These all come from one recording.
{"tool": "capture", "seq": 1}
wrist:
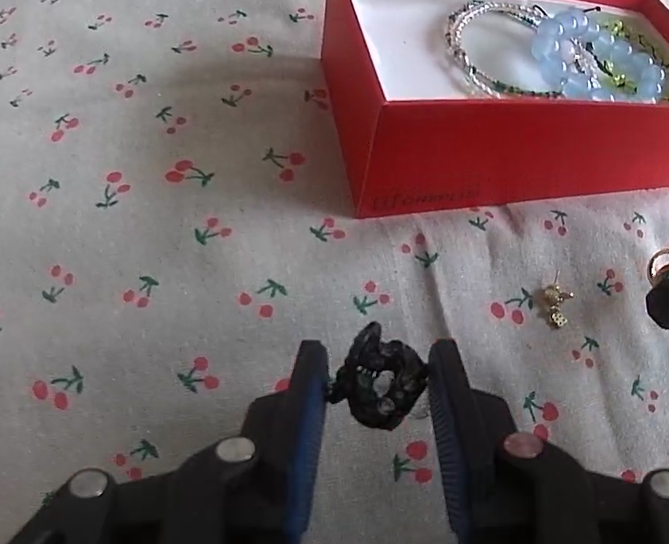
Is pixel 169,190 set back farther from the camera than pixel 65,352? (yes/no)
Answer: yes
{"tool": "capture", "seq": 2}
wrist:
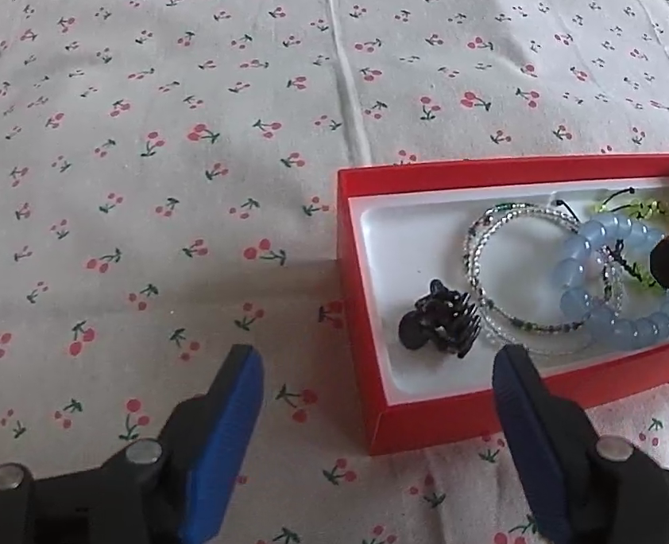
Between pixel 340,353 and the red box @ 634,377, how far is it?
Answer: 11.5 cm
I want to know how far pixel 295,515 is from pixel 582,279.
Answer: 13.4 cm
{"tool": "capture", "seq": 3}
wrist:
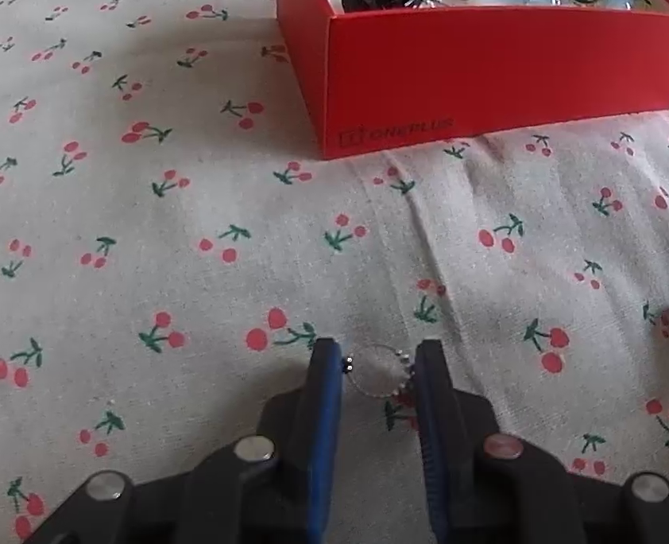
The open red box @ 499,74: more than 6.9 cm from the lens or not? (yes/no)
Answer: yes
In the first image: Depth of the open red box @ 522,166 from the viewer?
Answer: 16.2 cm
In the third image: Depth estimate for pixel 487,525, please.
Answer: 6.6 cm
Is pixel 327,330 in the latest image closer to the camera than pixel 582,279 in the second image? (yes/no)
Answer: yes
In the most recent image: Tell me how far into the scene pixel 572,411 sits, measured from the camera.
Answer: 12.0 cm
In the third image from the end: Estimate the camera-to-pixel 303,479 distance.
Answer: 8.0 cm
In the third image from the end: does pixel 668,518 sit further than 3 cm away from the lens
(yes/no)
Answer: yes
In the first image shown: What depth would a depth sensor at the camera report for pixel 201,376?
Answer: 14.3 cm
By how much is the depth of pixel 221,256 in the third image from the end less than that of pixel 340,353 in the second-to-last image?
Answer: 3.5 cm
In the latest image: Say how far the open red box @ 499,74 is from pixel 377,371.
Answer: 10.2 cm
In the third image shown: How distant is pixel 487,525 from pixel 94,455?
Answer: 9.9 cm
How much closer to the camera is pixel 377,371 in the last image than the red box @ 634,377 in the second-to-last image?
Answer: 2.7 cm
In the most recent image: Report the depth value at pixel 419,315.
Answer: 13.6 cm
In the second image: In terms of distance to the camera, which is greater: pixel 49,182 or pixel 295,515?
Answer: pixel 49,182
